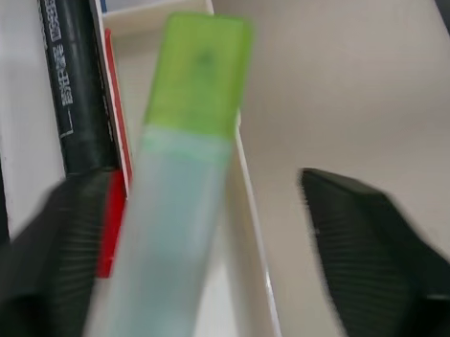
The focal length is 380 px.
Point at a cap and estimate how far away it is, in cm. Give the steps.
Position in the image: (199, 78)
Endpoints: (188, 131), (212, 15)
Size in pixels = sqrt((212 - 188)^2 + (131 - 15)^2) = 118 px
Physical size: about 3.2 cm
Distance from the camera = focal length * physical size / size in pixels = 380 * 3.2 / 118 = 10.3 cm
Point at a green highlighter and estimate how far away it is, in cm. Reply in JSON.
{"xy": [183, 158], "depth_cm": 9.9}
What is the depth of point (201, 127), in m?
0.100
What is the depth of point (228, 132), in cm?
10.0
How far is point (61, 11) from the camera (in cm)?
13.4
